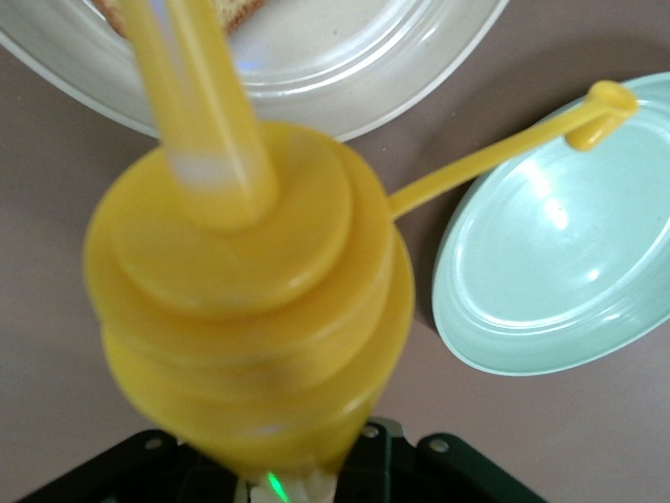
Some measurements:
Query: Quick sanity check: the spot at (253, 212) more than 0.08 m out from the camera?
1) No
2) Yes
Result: 2)
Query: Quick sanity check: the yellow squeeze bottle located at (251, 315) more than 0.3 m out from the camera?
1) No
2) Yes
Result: 1)
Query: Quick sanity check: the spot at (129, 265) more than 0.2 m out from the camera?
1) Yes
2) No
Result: 2)
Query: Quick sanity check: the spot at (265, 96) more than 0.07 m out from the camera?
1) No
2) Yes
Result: 2)
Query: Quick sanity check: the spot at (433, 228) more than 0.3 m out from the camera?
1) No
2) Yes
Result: 1)
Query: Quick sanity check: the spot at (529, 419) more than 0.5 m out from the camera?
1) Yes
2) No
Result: 2)
